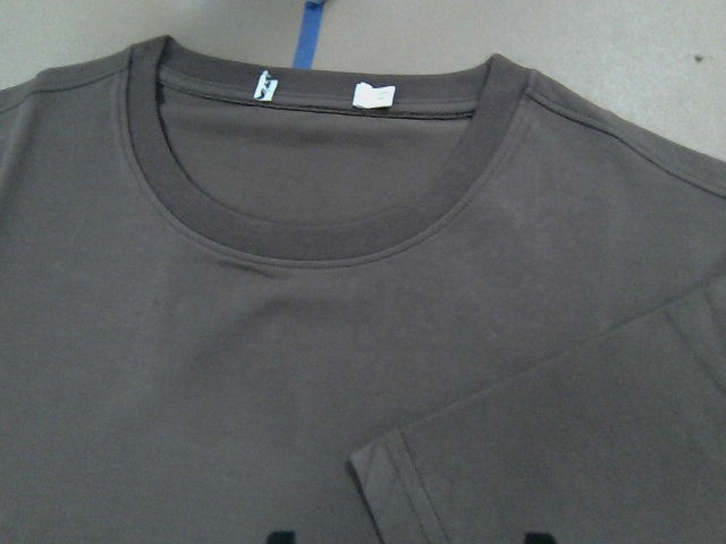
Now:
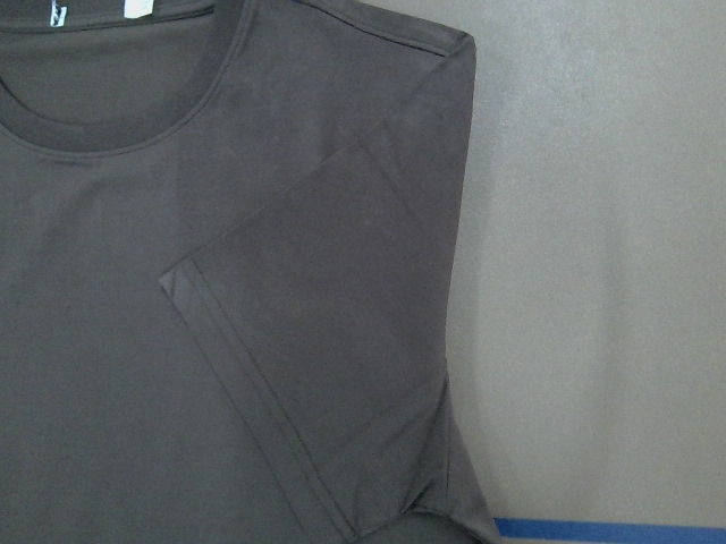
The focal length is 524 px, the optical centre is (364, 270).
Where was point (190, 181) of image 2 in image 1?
[410, 322]
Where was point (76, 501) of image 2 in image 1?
out of view
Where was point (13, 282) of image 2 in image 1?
[126, 416]
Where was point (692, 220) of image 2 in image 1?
out of view
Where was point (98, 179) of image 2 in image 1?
[279, 295]
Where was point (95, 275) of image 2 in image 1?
[251, 430]
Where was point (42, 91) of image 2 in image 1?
[224, 171]
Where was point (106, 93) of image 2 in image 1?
[309, 189]
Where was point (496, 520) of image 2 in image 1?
out of view
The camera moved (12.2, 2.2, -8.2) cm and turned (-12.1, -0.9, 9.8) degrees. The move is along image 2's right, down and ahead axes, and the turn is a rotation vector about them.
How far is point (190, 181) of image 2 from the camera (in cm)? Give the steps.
Match in image 1: (410, 322)
Lens distortion: small
Without the rotation = (410, 322) rotated by (12.1, 0.9, -9.8) degrees = (417, 202)
Disparity in x = 417 - 190 = 227 px
Pixels from centre = 417 - 364 = 53 px
Depth = (focal length * move right - pixels from centre * move ahead) / disparity = (524 * 12.2 - 53 * (-8.2)) / 227 = (6392.8 - (-434.6)) / 227 = 6827.4 / 227 = 30.1 cm
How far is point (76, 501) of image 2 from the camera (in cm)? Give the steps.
Match in image 1: out of view, so can't triangulate
Depth: about 30.0 cm
